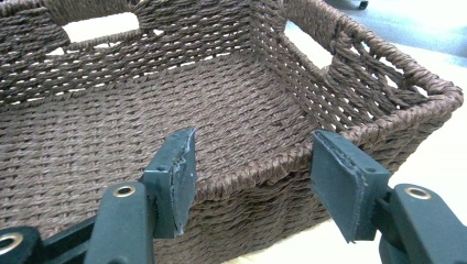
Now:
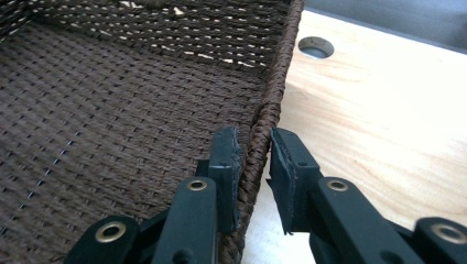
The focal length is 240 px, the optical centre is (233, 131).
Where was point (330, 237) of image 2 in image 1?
on the gripper
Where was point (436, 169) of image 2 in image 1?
out of view
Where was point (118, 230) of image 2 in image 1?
on the gripper
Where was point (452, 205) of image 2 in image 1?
out of view
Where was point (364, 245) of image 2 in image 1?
on the gripper
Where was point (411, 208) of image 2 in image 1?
out of view
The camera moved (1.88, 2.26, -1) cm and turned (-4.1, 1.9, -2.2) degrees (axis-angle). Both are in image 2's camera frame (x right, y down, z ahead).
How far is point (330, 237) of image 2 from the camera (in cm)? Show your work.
Same point in image 1: it moves with the camera, so can't triangulate
Depth by eye ≈ 5.9 cm
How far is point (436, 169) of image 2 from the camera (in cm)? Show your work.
Same point in image 1: out of view, so can't triangulate
Depth by eye ≈ 22.8 cm
